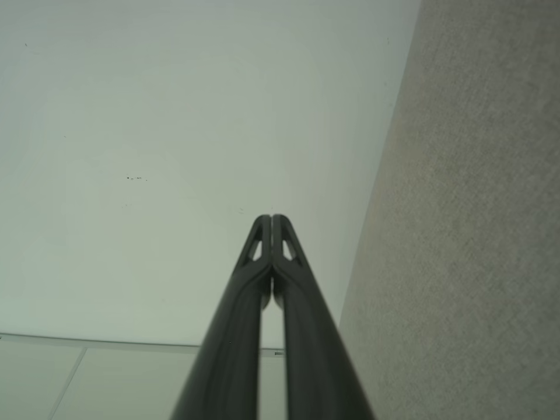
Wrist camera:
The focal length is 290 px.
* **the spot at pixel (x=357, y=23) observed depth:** 468 millimetres
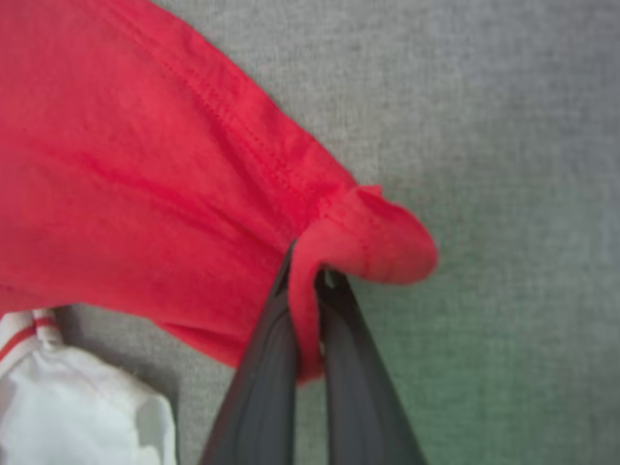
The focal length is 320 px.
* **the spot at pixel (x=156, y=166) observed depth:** 109 millimetres
